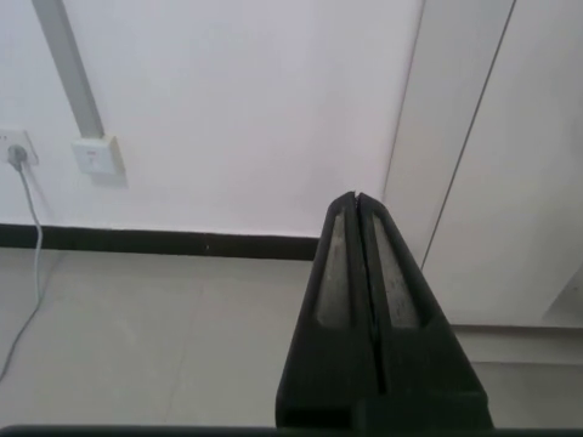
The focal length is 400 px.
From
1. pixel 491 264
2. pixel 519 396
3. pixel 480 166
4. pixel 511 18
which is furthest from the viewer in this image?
pixel 519 396

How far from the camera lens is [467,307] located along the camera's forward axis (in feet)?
2.207

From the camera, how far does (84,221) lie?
0.918m

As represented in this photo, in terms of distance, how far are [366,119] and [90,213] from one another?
24.67 inches

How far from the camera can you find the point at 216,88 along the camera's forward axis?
28.56 inches

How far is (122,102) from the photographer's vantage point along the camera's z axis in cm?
74.7

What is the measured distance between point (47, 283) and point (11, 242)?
146mm

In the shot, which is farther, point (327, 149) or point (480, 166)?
point (327, 149)

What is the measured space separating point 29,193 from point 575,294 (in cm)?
114.8

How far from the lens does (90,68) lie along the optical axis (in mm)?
712

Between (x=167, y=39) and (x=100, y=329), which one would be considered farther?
(x=100, y=329)

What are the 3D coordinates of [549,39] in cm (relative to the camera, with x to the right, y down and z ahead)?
(26.0, -18.1, 37.8)

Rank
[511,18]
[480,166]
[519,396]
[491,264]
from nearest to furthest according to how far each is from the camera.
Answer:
[511,18], [480,166], [491,264], [519,396]

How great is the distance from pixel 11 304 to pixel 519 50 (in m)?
1.013

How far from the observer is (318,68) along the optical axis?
698 mm

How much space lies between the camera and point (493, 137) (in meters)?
0.449

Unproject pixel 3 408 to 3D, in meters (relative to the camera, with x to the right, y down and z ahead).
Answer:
(-0.504, 0.334, 0.727)

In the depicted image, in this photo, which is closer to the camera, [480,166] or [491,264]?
[480,166]

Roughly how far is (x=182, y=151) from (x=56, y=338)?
45.1 cm

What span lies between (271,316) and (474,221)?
0.489m

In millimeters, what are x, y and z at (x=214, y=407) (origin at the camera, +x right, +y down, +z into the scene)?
(-139, 343, 725)

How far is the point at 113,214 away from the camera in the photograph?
90.4 centimetres

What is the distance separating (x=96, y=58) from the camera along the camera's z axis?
0.702m
